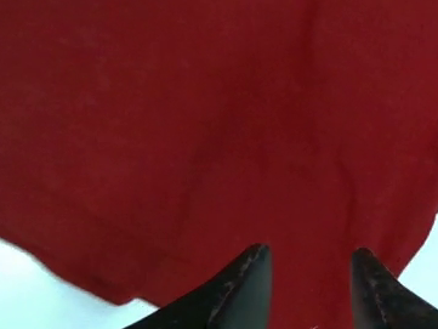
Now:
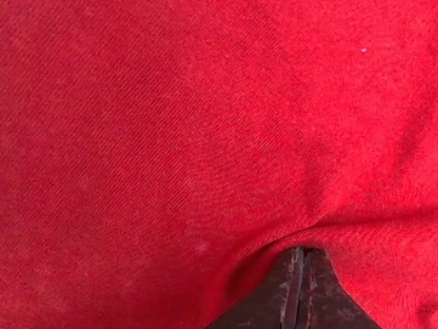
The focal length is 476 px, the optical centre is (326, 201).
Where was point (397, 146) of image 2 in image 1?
[295, 15]
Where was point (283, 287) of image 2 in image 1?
on the gripper
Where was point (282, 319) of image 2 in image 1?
on the gripper
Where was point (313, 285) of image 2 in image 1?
on the gripper
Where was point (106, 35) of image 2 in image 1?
out of view
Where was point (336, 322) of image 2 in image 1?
on the gripper
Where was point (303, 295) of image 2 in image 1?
on the gripper
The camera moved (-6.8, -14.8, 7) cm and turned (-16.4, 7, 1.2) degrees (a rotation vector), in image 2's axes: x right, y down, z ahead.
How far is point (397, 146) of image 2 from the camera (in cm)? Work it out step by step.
Match in image 1: (295, 15)
Lens distortion: small
Without the rotation = (295, 15) rotated by (16.4, -7, -1.2) degrees = (218, -172)
Disparity in y = -172 - 146 = -318 px
Pixels from centre = -172 - 201 = -373 px
Depth = (focal length * move down - pixels from centre * move ahead) / disparity = (476 * (-14.8) - (-373) * 7) / (-318) = (-7044.8 - (-2611)) / (-318) = -4433.8 / (-318) = 13.9 cm
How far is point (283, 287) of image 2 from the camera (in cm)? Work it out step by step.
Match in image 1: it moves with the camera, so can't triangulate
Depth by eye ≈ 10.5 cm
